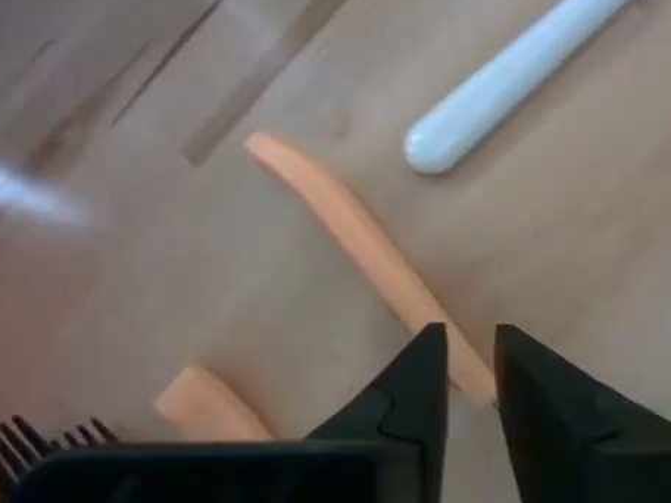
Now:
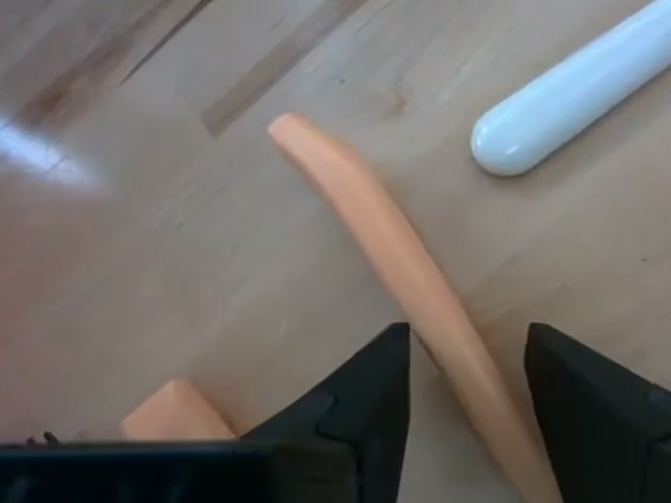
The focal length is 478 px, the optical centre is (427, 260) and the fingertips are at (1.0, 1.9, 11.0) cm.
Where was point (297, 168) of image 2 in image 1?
[274, 176]
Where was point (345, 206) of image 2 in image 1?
[319, 207]
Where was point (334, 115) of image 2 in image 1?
[296, 134]
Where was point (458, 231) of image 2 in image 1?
[402, 220]
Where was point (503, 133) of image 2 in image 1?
[429, 140]
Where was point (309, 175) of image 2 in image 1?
[286, 182]
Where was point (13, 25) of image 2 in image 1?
[5, 86]
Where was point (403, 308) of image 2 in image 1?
[380, 291]
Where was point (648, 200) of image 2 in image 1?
[540, 184]
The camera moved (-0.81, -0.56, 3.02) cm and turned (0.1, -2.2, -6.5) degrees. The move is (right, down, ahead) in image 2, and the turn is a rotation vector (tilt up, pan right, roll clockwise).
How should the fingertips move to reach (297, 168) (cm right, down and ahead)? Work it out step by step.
Same point in image 1: (274, 176)
Lens distortion: small
With the camera's turn undone = (274, 176) rotated by (-0.1, 2.2, 6.5) degrees = (304, 162)
Shift in x = 304 − 297 = 7 px, too small to triangulate
Depth by eye ≈ 12.2 cm
Right of the camera = (x − centre x) × depth / focal length = (297 − 427) × 12.2 / 478 = -3.3 cm
Down from the camera = (y − centre y) × depth / focal length = (168 − 260) × 12.2 / 478 = -2.3 cm
Offset = (right, down, depth) − fingertips = (-3.3, -2.3, 12.2) − (1.0, 1.9, 11.0) = (-4.3, -4.2, 1.2) cm
Between the fingers? no
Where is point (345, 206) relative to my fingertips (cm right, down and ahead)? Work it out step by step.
Same point in image 1: (319, 207)
Lens distortion: small
With the camera's turn undone = (319, 207) rotated by (-0.1, 2.2, 6.5) degrees = (345, 197)
Shift in y = 197 − 206 = -9 px, too small to triangulate
Depth by eye ≈ 11.2 cm
Right of the camera = (x − centre x) × depth / focal length = (345 − 427) × 11.2 / 478 = -1.9 cm
Down from the camera = (y − centre y) × depth / focal length = (206 − 260) × 11.2 / 478 = -1.3 cm
Offset = (right, down, depth) − fingertips = (-1.9, -1.3, 11.2) − (1.0, 1.9, 11.0) = (-2.9, -3.2, 0.2) cm
Between the fingers? no
